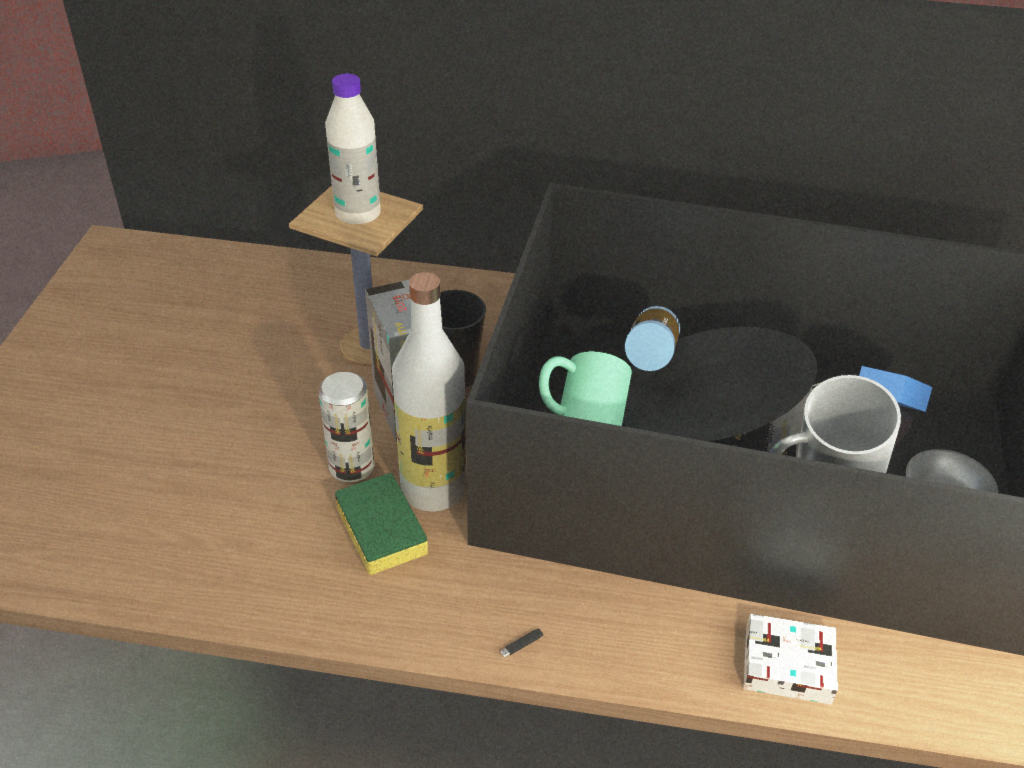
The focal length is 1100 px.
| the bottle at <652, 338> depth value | 1.19 meters |
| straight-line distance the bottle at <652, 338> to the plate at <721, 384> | 0.10 meters |
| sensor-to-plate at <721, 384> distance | 1.23 meters |
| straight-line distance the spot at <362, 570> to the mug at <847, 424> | 0.54 meters |
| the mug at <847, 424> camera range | 1.14 meters |
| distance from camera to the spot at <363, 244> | 1.26 meters |
